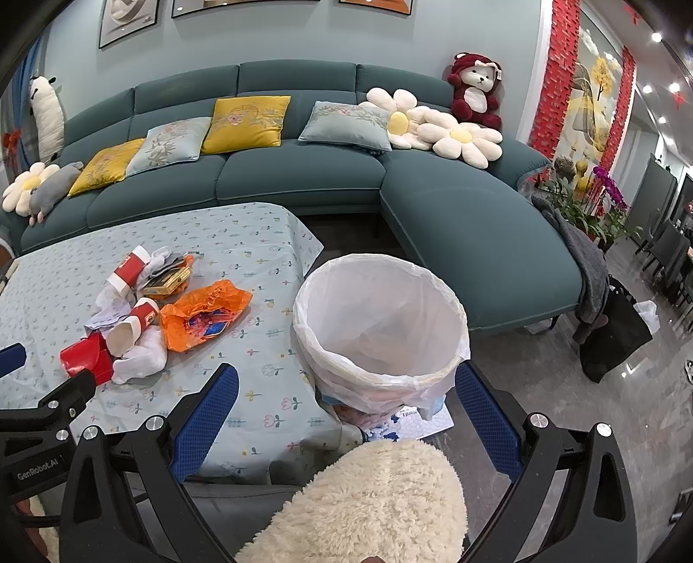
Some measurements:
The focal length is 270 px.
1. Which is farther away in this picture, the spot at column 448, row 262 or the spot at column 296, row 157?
spot at column 296, row 157
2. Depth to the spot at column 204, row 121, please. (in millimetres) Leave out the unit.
1061
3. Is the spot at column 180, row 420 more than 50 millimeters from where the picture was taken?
Yes
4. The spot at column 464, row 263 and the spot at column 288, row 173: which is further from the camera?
spot at column 288, row 173
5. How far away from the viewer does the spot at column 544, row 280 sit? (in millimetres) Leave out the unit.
618
